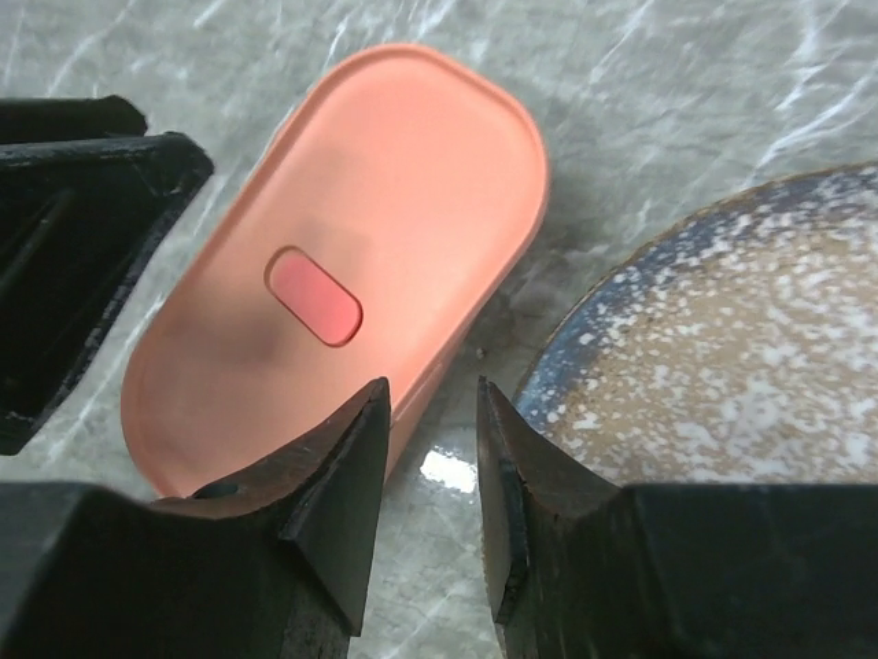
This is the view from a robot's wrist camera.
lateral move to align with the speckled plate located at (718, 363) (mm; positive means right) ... 106
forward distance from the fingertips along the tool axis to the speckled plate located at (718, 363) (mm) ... 38
